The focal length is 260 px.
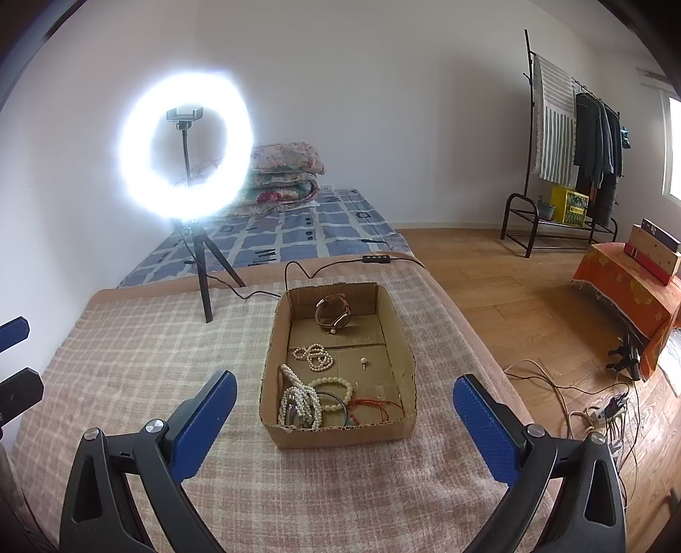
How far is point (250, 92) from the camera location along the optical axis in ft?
3.862

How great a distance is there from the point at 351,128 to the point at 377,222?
0.872 meters

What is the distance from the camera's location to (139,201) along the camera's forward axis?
792 millimetres

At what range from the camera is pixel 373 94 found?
1.278m

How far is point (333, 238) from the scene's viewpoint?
849 millimetres

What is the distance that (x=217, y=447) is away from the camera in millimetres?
260

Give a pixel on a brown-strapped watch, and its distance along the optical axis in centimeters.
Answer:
(333, 314), 45.8 centimeters

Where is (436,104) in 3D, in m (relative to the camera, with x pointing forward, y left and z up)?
(1.325, -0.623, 1.275)

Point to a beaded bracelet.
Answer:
(336,394)

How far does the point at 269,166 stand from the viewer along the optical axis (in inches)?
40.15

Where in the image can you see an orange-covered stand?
[630,294]

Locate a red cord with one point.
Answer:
(379, 404)

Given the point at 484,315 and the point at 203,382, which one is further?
the point at 484,315

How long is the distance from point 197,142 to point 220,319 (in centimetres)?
142.2

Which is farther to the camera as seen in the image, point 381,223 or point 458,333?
point 381,223

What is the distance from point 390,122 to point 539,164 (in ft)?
3.435

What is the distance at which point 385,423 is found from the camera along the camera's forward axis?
22.9 centimetres

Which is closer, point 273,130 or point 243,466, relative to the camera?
point 243,466

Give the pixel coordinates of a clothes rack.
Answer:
(529, 127)

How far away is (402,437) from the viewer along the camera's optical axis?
263 millimetres

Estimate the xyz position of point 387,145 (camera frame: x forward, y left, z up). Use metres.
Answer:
(1.485, -0.294, 0.974)

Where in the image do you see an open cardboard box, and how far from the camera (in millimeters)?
(341, 434), 236 millimeters
